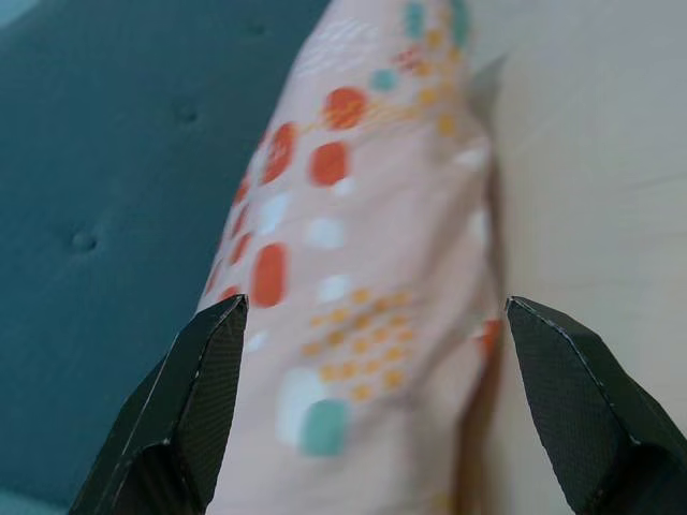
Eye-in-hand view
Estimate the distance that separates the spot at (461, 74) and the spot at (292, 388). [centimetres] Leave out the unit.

25.8

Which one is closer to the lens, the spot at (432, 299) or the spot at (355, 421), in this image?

spot at (355, 421)

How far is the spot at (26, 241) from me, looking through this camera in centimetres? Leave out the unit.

46.0

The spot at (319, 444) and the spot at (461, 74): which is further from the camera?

spot at (461, 74)

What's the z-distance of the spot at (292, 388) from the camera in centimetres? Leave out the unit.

19.9

